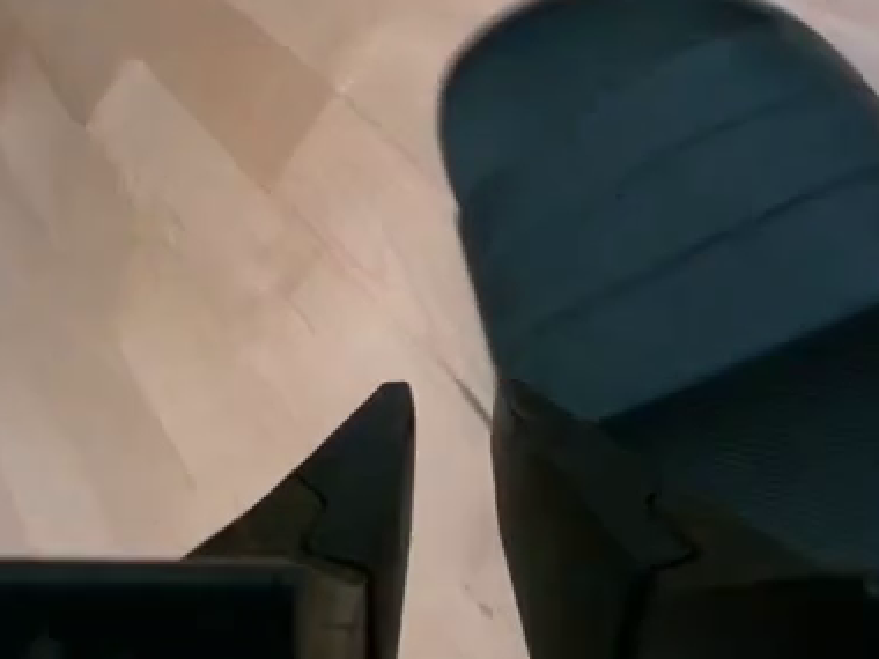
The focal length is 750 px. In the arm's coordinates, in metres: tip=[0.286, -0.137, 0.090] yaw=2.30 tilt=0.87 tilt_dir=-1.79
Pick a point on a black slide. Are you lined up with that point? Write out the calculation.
Black slide: at (759, 301)
Going straight down, the gripper lands at: (657, 463)
Error right in the image ≈ 0.037 m
Error up in the image ≈ 0.021 m
Image right, in the arm's axes = (cos(yaw), sin(yaw)) = (cos(2.30), sin(2.30)) = (-0.666, 0.746)
Image up, in the arm's axes = (-sin(yaw), cos(yaw)) = (-0.746, -0.666)
Move = error right * image right + error up * image up = 0.037 * (-0.666, 0.746) + 0.021 * (-0.746, -0.666) = (-0.040, 0.014) m
New position = tip + move = (0.286, -0.137) + (-0.040, 0.014) = (0.246, -0.123) m
Distance to move = sqrt((-0.040)^2 + 0.014^2) = 0.042 m
Lined up (within 0.02 m)? 0.042 >= 0.02, so no
